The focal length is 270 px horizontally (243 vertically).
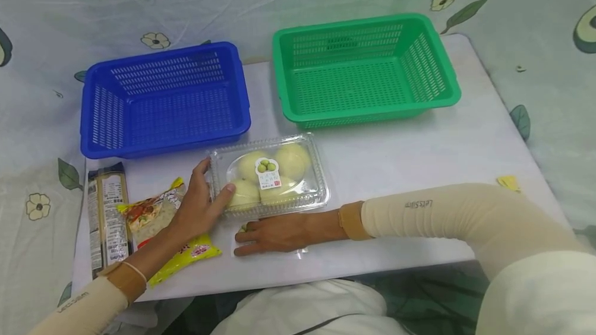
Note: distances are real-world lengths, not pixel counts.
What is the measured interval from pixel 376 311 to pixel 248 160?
1.388 ft

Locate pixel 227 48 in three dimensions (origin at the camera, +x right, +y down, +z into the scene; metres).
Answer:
(-0.164, -0.305, 0.629)

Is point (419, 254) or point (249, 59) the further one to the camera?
point (249, 59)

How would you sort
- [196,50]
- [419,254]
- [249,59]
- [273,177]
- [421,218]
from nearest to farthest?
[421,218] < [273,177] < [419,254] < [196,50] < [249,59]

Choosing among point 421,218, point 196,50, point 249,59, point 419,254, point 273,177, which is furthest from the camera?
point 249,59

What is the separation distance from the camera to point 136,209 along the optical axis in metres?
0.52

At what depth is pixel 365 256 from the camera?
21.49 inches

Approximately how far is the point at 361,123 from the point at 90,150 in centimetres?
58.2

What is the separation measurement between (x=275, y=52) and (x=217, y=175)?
32.8 cm

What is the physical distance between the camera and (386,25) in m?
0.66

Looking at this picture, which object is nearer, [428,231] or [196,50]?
[428,231]

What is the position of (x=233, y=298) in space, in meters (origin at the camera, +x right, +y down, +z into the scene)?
(-0.147, 0.334, 0.596)

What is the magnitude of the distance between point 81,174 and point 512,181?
3.042 feet

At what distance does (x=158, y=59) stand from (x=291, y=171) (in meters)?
0.44

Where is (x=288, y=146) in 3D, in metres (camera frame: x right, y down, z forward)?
(-0.021, -0.047, 0.547)

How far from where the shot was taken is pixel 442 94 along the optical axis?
59.8 cm

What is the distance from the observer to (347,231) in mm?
415

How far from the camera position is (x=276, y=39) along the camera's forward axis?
613mm

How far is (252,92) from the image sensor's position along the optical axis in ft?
2.27

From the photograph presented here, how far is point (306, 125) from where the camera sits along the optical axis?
632 mm

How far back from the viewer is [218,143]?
61.6 cm

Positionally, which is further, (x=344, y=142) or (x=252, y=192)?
(x=344, y=142)

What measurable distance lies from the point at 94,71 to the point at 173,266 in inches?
19.91
